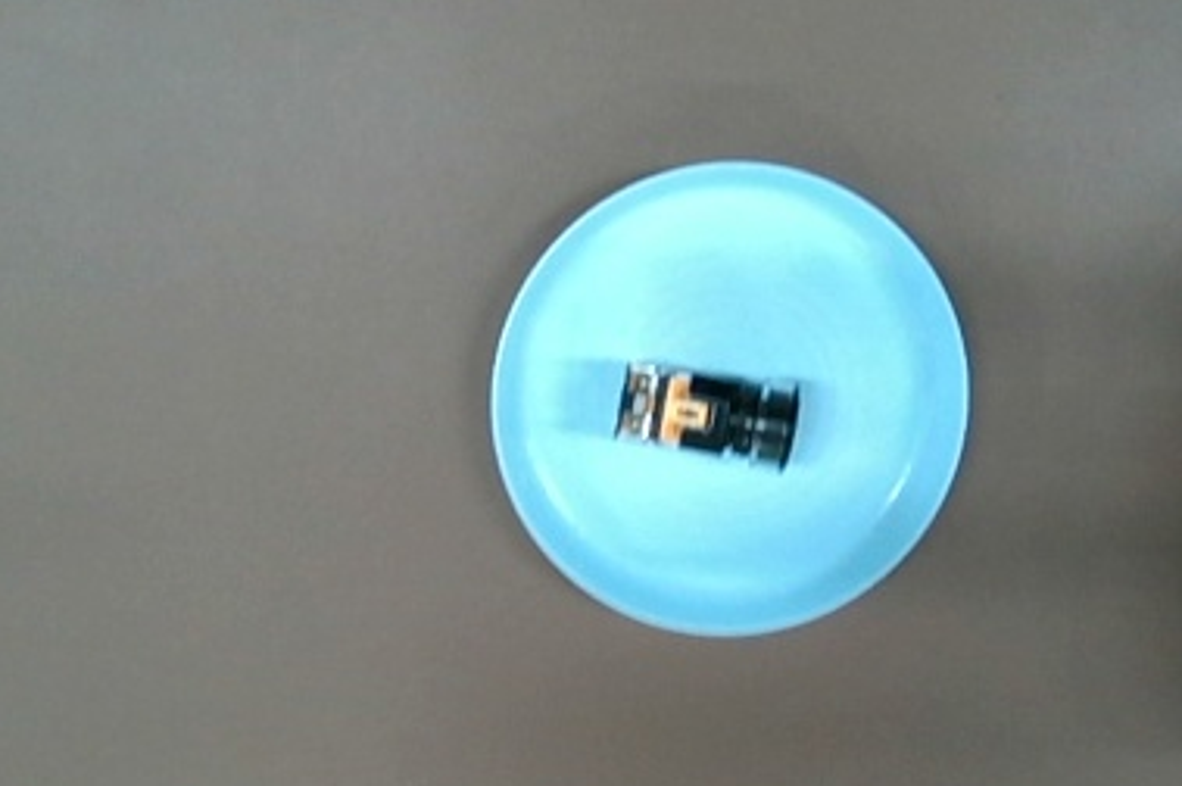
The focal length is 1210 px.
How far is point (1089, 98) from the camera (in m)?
0.466
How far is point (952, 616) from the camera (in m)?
0.517
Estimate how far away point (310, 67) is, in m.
0.456
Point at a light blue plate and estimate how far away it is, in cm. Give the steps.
Position in the image: (737, 266)
Opposite edges: (494, 399), (968, 399)
Apparent span = 968 - 494 = 474 px
Real span ≈ 18.6 cm
Distance = focal length × real span / apparent span = 1210 × 18.6 / 474 = 47.5 cm
